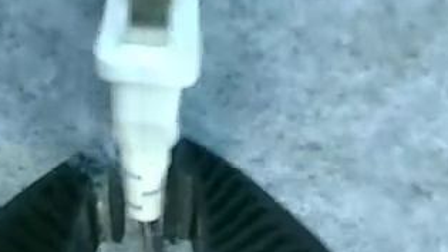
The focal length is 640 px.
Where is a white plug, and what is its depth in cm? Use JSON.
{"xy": [155, 63], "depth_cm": 8.6}
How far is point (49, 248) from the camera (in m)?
0.09
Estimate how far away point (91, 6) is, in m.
0.10
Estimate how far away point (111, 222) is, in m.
0.11
